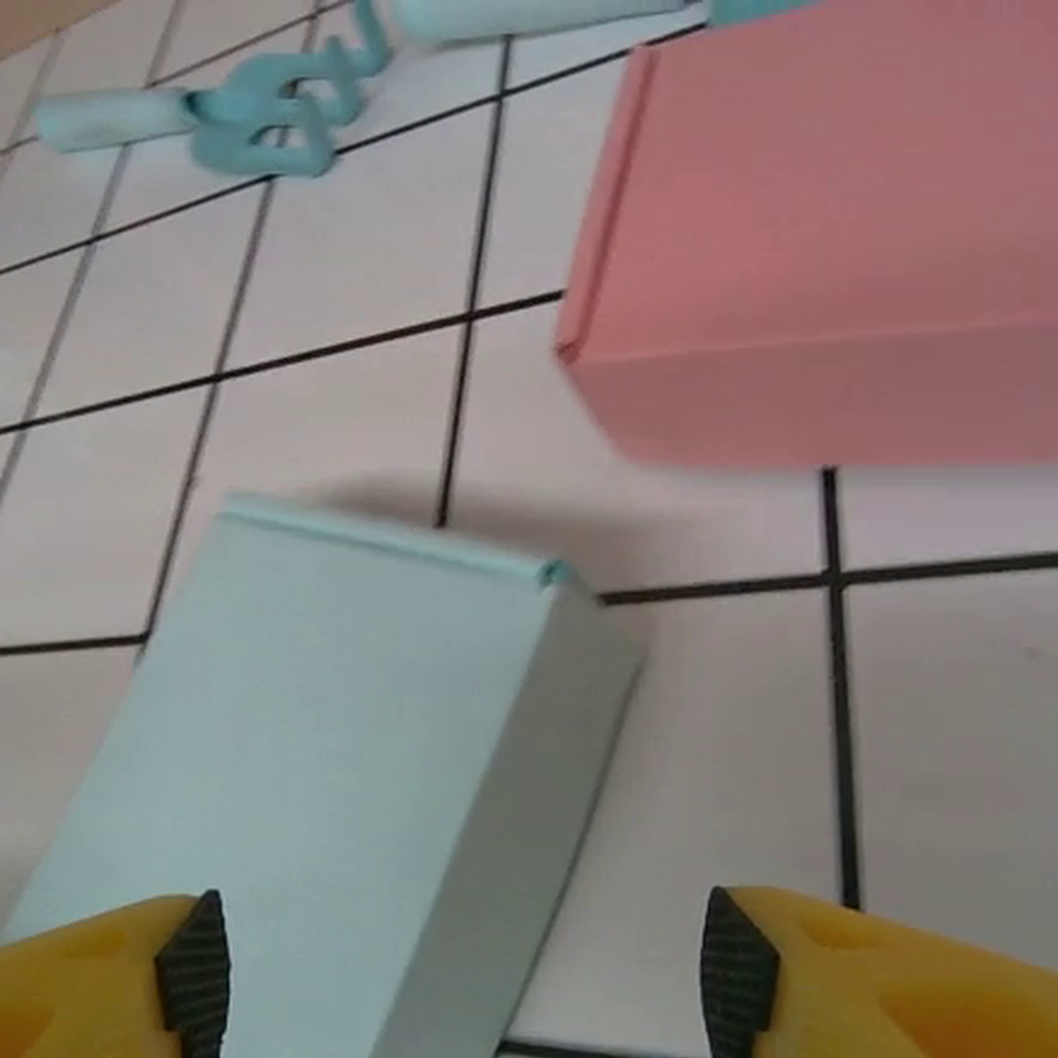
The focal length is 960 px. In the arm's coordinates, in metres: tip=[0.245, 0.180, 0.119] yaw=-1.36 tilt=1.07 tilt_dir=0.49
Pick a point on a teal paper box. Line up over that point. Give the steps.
Teal paper box: pixel (363, 735)
Going straight down, the gripper lands at: (731, 1041)
Offset right in the picture ≈ -0.055 m
Offset up in the picture ≈ 0.056 m
Picture right, in the arm's axes = (cos(yaw), sin(yaw)) = (cos(-1.36), sin(-1.36)) = (0.209, -0.978)
Picture up, in the arm's axes = (-sin(yaw), cos(yaw)) = (0.978, 0.209)
Move = offset right * picture right + offset up * picture up = -0.055 * (0.209, -0.978) + 0.056 * (0.978, 0.209) = (0.043, 0.065) m
Target = tip + move = (0.245, 0.180) + (0.043, 0.065) = (0.288, 0.245) m
Distance to move = sqrt(0.043^2 + 0.065^2) = 0.078 m
Lined up before moving (within 0.02 m)? 0.078 >= 0.02, so no
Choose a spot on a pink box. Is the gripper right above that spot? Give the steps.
Pink box: pixel (894, 230)
Going straight down, the gripper lands at: (731, 1041)
Offset right in the picture ≈ 0.065 m
Offset up in the picture ≈ 0.136 m
Picture right, in the arm's axes = (cos(yaw), sin(yaw)) = (cos(-1.36), sin(-1.36)) = (0.209, -0.978)
Picture up, in the arm's axes = (-sin(yaw), cos(yaw)) = (0.978, 0.209)
Move = offset right * picture right + offset up * picture up = 0.065 * (0.209, -0.978) + 0.136 * (0.978, 0.209) = (0.147, -0.035) m
Target = tip + move = (0.245, 0.180) + (0.147, -0.035) = (0.392, 0.145) m
Distance to move = sqrt(0.147^2 + (-0.035)^2) = 0.151 m
Lined up (within 0.02 m)? 0.151 >= 0.02, so no
